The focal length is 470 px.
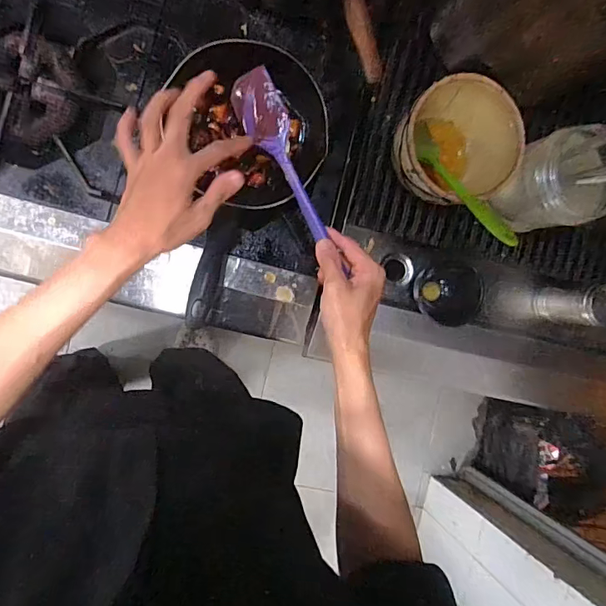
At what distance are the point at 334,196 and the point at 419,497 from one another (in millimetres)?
1422

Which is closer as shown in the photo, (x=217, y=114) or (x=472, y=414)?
(x=217, y=114)

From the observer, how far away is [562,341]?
838 mm

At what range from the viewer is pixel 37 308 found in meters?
0.38

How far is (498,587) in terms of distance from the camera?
4.242 ft

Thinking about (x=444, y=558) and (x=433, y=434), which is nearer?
(x=444, y=558)

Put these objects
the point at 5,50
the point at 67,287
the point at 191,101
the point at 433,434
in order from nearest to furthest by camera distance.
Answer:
the point at 67,287 → the point at 191,101 → the point at 5,50 → the point at 433,434

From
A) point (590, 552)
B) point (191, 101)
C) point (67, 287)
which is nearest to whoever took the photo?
point (67, 287)

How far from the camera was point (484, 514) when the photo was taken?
1.40 m

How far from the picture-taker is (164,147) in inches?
16.68

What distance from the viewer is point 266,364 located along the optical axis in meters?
1.54

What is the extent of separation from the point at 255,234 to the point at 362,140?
21.2 centimetres

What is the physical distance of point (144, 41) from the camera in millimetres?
623

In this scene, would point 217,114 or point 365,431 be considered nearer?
point 365,431

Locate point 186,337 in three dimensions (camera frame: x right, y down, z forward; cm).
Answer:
(-36.5, 10.8, 144.5)

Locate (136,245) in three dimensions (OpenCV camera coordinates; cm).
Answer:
(-15.0, -5.2, 41.2)

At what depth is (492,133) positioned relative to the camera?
62.9cm

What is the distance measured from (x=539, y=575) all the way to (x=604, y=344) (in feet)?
2.33

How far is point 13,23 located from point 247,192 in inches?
15.06

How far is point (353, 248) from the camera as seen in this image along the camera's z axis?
0.50 metres

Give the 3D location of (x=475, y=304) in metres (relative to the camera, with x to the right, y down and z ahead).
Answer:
(0.256, 0.002, 0.710)

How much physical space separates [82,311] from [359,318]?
0.849 feet

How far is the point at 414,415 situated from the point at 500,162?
125.3 centimetres
